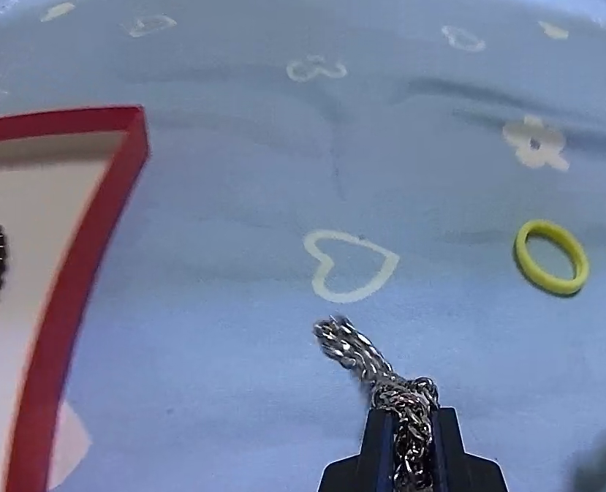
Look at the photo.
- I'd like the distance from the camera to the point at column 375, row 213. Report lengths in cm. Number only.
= 18.5
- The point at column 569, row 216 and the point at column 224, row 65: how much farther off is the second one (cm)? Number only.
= 7.0
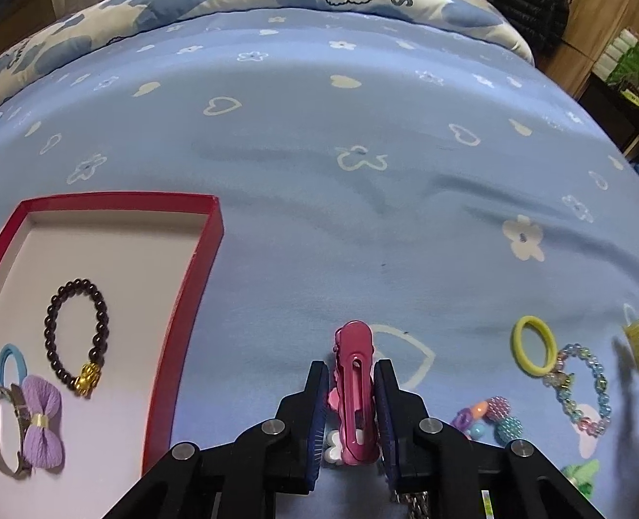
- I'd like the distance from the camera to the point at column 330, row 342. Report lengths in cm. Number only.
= 13.7
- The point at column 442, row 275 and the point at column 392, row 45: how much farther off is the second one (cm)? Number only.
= 25.2
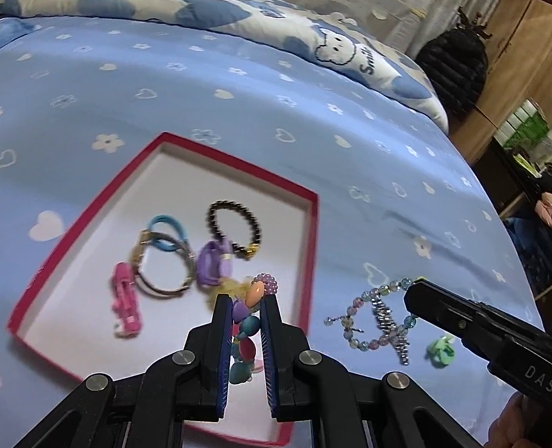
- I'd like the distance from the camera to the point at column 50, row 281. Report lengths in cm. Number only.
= 17.2
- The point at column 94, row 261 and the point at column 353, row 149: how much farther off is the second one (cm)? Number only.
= 33.3
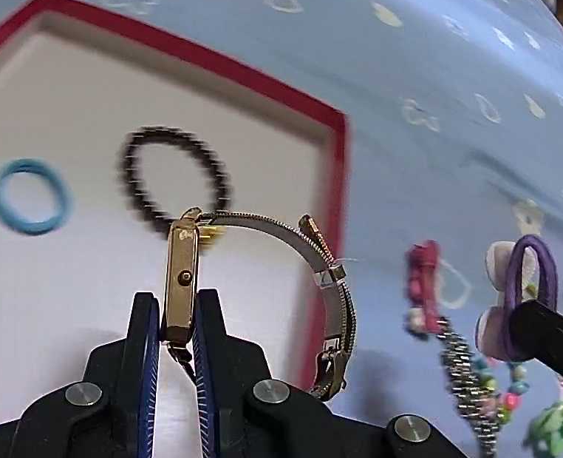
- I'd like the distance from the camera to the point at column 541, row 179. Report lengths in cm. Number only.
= 42.7
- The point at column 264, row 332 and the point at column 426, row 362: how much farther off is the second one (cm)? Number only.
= 3.4
